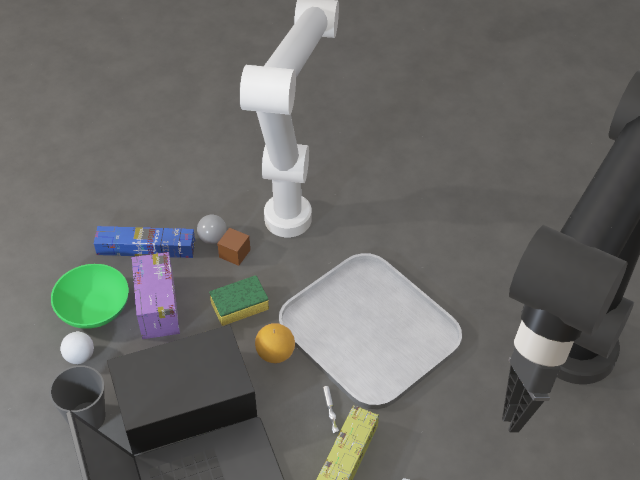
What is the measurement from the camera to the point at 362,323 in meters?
1.90

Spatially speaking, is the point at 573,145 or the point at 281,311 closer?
the point at 281,311

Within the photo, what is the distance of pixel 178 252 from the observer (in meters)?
1.99

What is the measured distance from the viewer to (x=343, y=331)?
188.4 cm

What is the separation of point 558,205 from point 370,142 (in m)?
0.41

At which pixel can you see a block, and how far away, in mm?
[234, 246], 1958 mm

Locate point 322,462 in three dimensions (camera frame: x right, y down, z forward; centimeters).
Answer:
(0.4, 36.6, 172.1)

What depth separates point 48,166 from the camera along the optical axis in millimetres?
2153

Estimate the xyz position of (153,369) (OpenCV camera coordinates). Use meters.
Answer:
(-0.277, 0.216, 1.740)

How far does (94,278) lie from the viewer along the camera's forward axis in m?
1.94

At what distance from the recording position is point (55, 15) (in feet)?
8.10

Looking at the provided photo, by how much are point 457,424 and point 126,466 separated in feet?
1.81

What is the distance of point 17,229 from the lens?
204.4 cm

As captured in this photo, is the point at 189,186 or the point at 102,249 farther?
the point at 189,186

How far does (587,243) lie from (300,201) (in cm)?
76.2

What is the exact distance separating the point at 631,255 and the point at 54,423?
98.8 centimetres

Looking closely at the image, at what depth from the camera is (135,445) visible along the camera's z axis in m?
1.71

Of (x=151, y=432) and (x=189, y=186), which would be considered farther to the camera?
(x=189, y=186)
